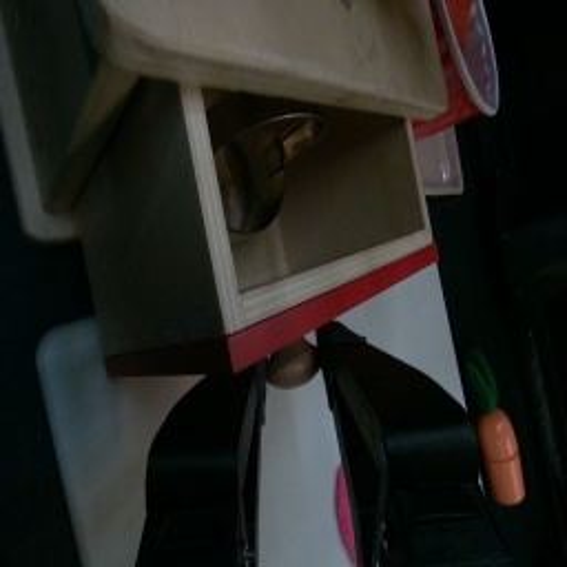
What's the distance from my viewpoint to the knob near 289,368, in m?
The camera is 0.126 m from the knob near 289,368.
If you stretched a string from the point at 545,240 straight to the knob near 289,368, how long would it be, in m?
Close to 0.430 m.
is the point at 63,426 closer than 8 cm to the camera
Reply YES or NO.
NO
